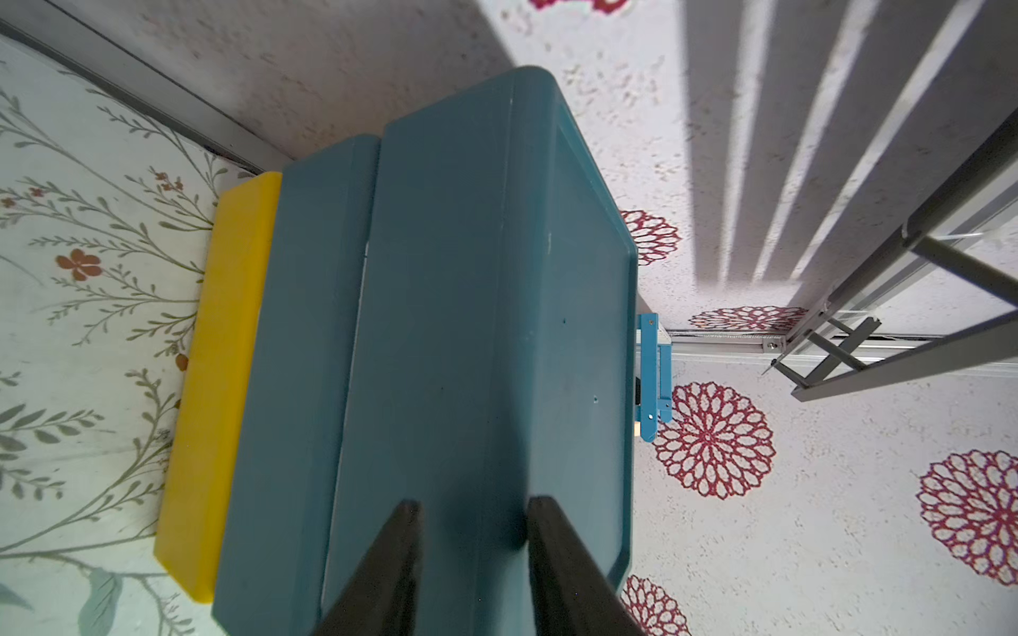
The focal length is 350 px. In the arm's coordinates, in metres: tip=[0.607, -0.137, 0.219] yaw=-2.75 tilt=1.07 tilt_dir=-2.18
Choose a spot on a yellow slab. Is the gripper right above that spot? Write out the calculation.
Yellow slab: pixel (221, 385)
Where the gripper would land: (484, 515)
Offset right in the picture ≈ -0.004 m
Offset up in the picture ≈ 0.021 m
Picture right, in the arm's axes = (cos(yaw), sin(yaw)) = (cos(-2.75), sin(-2.75)) = (-0.924, -0.382)
Picture up, in the arm's axes = (-sin(yaw), cos(yaw)) = (0.382, -0.924)
Move = offset right × picture right + offset up × picture up = -0.004 × (-0.924, -0.382) + 0.021 × (0.382, -0.924) = (0.012, -0.018) m
Goal = tip + move = (0.607, -0.137) + (0.012, -0.018) = (0.619, -0.155) m
Distance to move = √(0.012² + (-0.018)²) = 0.022 m
Lined up (within 0.02 m)? 0.022 ≥ 0.02, so no
